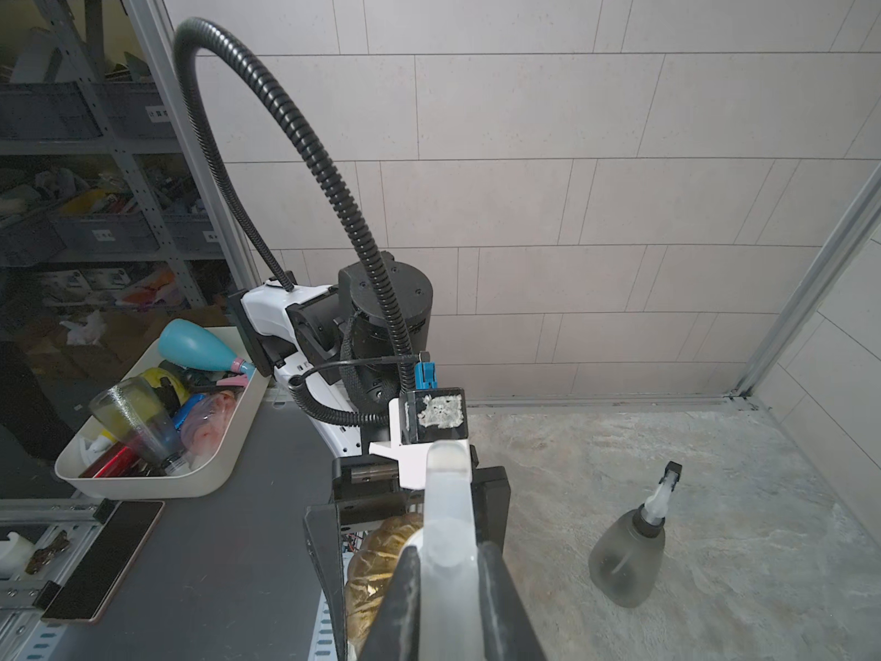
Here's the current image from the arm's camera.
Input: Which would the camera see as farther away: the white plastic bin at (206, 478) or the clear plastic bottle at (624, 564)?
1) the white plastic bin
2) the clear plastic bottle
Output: 1
